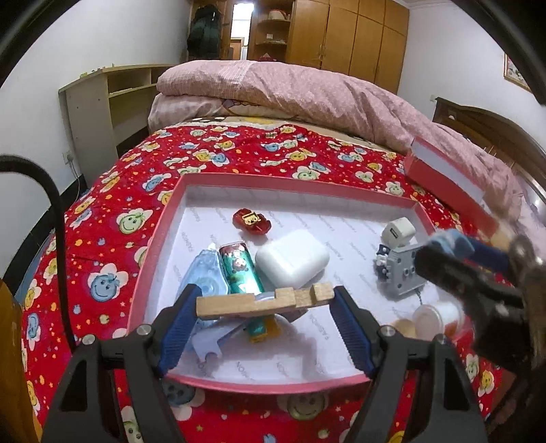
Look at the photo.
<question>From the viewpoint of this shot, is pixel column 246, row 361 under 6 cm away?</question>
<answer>No</answer>
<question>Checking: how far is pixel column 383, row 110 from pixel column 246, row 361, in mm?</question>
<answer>798</answer>
